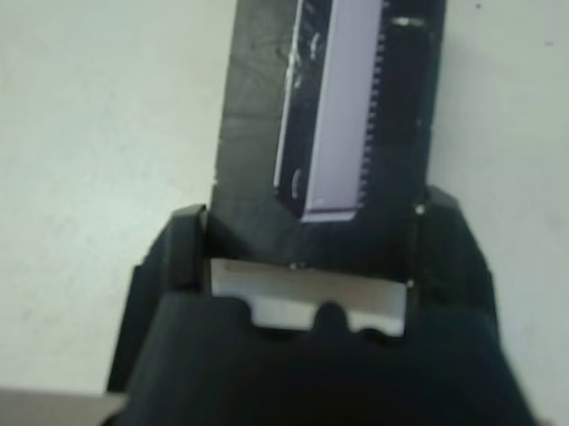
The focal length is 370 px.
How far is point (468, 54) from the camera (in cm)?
14.7
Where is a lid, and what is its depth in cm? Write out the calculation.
Location: (336, 84)
Edge pixels: (227, 81), (432, 108)
Span in pixels = √((432 − 227)² + (108 − 81)²) = 207 px
Actual span ≈ 5.7 cm
Depth = focal length × actual span / span in pixels = 370 × 5.7 / 207 = 10.2 cm
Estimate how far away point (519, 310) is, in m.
0.12
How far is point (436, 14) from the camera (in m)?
0.10
